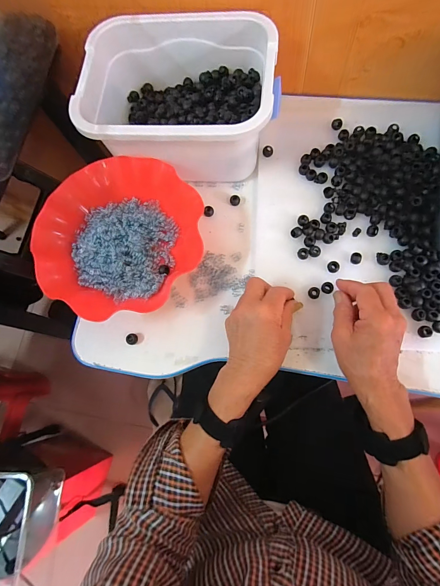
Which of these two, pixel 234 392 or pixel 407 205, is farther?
pixel 407 205

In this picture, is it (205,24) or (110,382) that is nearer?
(205,24)

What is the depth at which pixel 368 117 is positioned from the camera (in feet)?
1.521

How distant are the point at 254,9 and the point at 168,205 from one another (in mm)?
283

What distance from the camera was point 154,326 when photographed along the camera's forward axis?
42.4 cm

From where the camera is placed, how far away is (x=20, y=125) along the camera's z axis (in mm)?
408

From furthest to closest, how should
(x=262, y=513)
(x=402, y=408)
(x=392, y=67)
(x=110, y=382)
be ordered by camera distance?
1. (x=110, y=382)
2. (x=392, y=67)
3. (x=262, y=513)
4. (x=402, y=408)

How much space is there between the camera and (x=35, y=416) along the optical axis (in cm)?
105.9

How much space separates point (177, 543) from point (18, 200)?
57.3 centimetres

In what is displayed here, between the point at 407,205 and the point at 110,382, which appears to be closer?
the point at 407,205

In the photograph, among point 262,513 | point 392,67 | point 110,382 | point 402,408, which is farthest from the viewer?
point 110,382

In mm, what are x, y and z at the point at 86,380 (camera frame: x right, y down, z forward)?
(-488, 321, 1101)

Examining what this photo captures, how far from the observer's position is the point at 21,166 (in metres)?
0.556

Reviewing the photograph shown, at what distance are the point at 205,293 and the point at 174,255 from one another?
0.244 feet

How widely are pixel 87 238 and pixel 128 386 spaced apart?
75.3 cm

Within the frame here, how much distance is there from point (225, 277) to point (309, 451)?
0.970ft

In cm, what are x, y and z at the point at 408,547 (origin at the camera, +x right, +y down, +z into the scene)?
(18.4, 24.9, 27.9)

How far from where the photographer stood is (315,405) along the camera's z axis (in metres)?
0.463

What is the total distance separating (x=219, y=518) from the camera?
38.6cm

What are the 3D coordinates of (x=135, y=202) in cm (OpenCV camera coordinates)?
(-12.6, -13.5, 45.7)

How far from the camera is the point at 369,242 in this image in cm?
40.7

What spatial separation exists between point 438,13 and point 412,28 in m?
0.028

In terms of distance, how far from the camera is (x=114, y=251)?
433 mm
